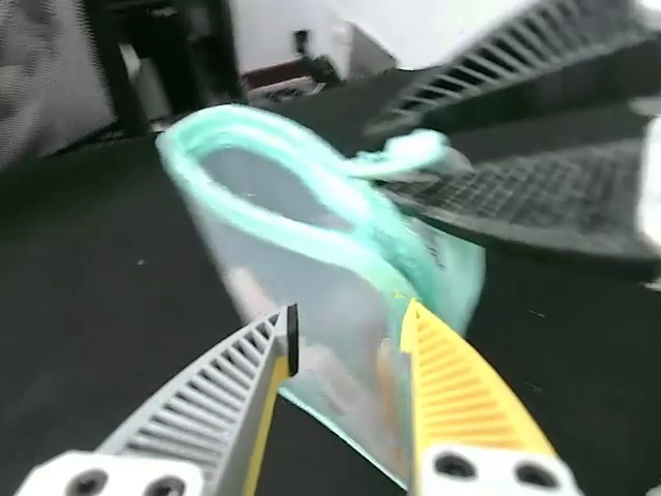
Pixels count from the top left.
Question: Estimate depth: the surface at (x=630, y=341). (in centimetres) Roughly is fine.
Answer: 35

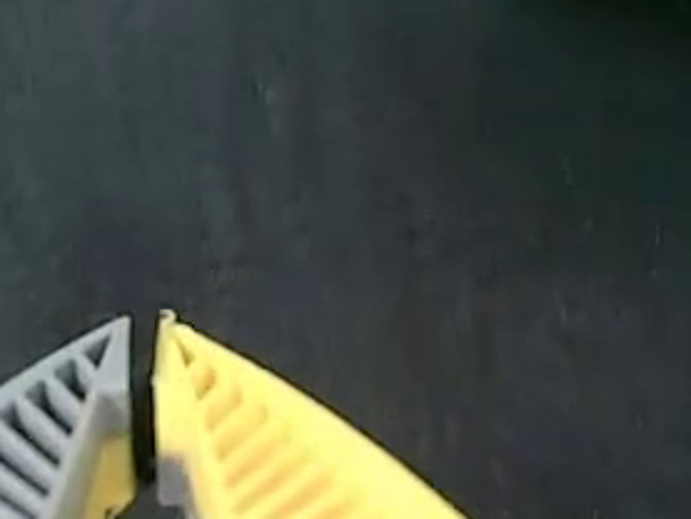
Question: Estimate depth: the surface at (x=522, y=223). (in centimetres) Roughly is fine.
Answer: 20

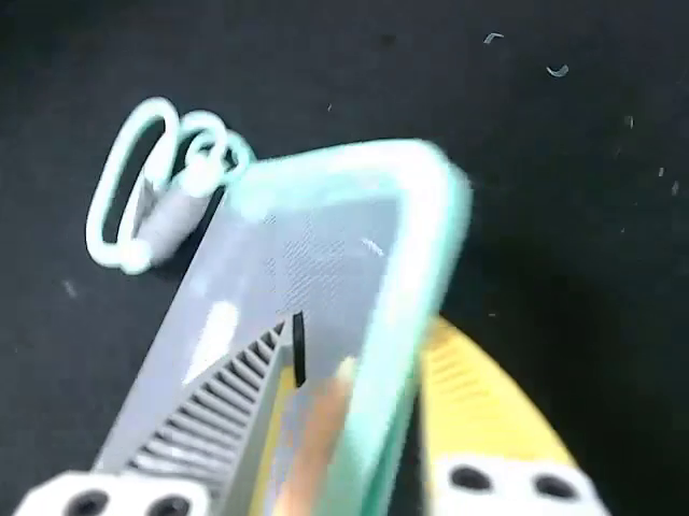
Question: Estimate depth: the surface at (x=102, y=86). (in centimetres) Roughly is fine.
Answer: 26

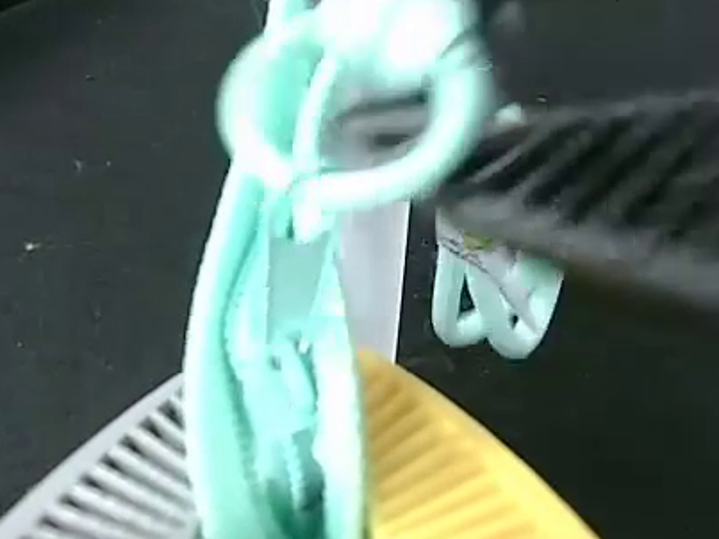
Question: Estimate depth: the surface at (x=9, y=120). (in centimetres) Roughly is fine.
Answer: 40

